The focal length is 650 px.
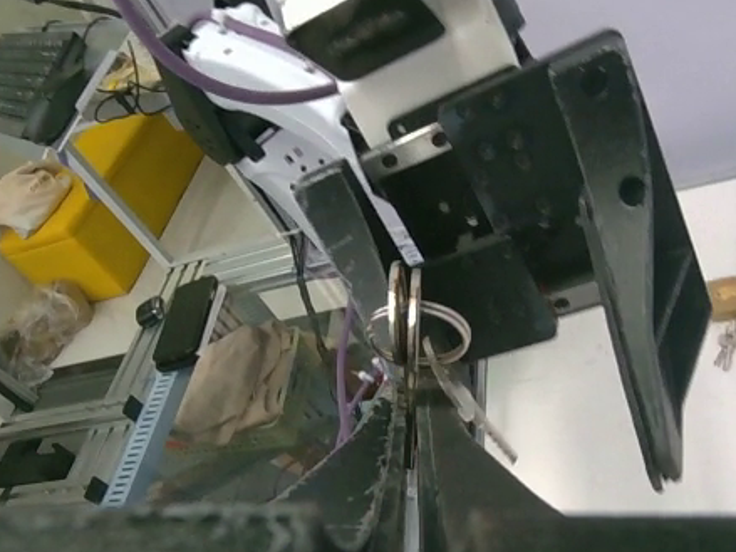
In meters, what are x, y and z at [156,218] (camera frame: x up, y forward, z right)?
(0.247, 2.957, -0.921)

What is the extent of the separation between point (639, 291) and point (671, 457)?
4.6 cm

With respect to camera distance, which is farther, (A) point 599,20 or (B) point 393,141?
(A) point 599,20

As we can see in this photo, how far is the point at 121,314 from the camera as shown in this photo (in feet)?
8.791

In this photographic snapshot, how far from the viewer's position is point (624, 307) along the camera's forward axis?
0.580 feet

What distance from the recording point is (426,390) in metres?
0.130

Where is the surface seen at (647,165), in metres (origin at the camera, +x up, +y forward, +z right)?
(0.032, 0.182, 0.080)

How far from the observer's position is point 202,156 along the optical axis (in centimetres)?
329.5

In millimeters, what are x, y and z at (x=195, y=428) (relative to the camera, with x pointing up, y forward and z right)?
(-254, 1093, -285)

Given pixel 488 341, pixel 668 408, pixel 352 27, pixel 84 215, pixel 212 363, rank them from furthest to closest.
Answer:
pixel 84 215 → pixel 212 363 → pixel 488 341 → pixel 352 27 → pixel 668 408

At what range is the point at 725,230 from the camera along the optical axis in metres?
0.697

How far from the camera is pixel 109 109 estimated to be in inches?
35.66

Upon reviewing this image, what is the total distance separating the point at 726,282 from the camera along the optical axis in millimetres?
628

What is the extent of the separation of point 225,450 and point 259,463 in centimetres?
8.0

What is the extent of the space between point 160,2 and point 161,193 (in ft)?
7.578

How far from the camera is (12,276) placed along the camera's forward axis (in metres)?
2.721

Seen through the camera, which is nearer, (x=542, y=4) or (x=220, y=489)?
(x=542, y=4)

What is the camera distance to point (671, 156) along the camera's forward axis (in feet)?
2.744

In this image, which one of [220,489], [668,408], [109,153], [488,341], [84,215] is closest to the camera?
[668,408]

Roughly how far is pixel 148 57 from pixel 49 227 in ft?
6.714

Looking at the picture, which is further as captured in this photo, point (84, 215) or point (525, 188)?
point (84, 215)

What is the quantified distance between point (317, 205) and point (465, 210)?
0.055 metres

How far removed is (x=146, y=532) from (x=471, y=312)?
0.718 feet
